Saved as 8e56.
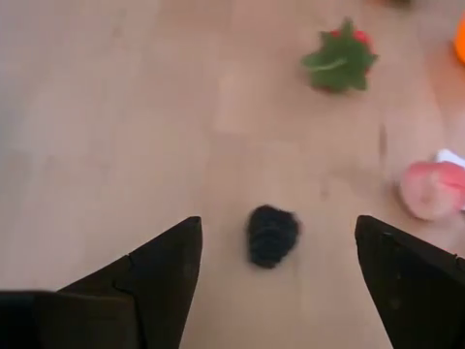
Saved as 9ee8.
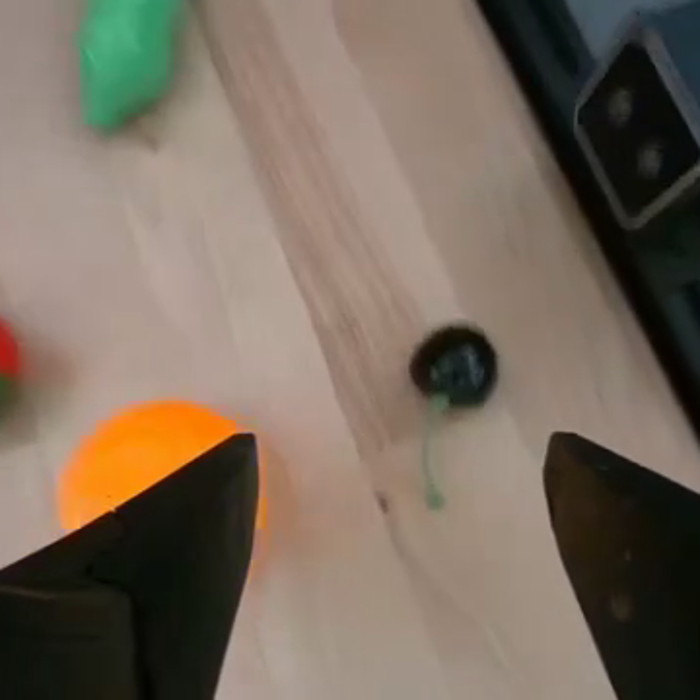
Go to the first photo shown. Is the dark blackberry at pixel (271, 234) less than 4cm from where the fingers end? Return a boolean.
true

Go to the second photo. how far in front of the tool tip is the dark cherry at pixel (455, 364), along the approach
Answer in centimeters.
around 7.1cm

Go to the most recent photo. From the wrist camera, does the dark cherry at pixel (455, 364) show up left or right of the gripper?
right

